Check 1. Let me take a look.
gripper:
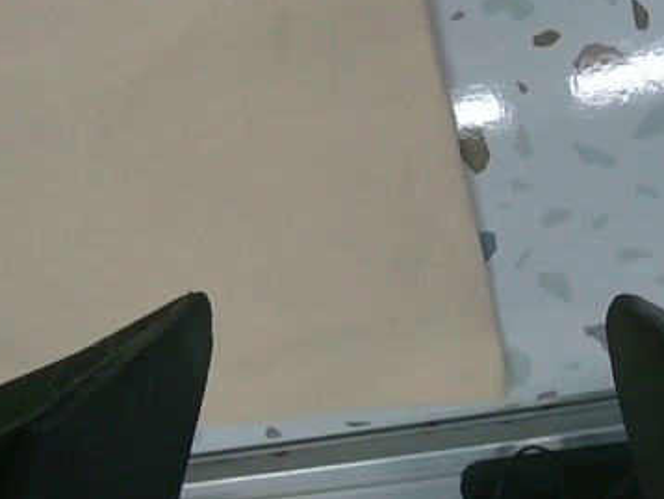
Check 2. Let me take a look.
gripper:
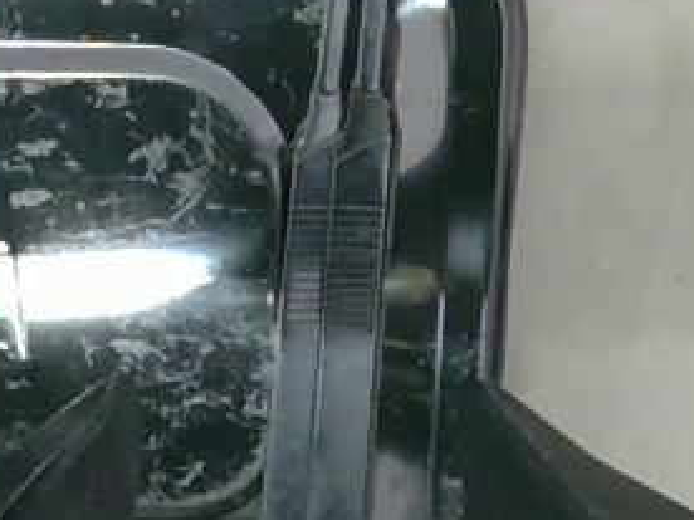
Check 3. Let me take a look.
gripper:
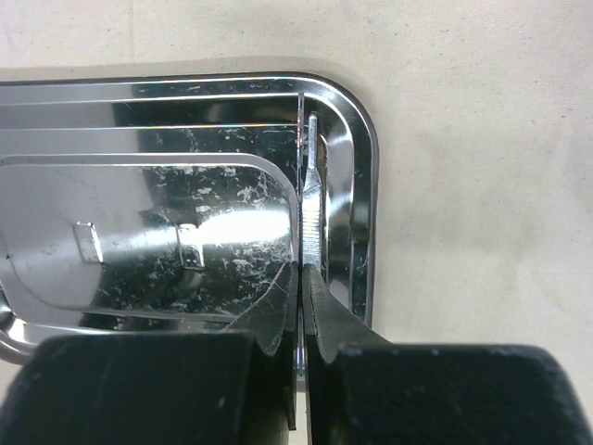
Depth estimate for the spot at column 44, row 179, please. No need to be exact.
About 187 millimetres
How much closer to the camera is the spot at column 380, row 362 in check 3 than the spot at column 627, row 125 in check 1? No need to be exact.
250 millimetres
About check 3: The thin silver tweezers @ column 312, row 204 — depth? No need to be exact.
About 166 millimetres
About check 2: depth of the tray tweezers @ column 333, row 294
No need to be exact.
About 179 millimetres
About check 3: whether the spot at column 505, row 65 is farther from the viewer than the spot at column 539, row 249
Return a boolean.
False
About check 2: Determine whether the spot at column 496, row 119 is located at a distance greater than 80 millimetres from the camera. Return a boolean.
True
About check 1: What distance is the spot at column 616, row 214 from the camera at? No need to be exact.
About 299 millimetres
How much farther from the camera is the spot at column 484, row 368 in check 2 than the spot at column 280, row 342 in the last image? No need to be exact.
109 millimetres
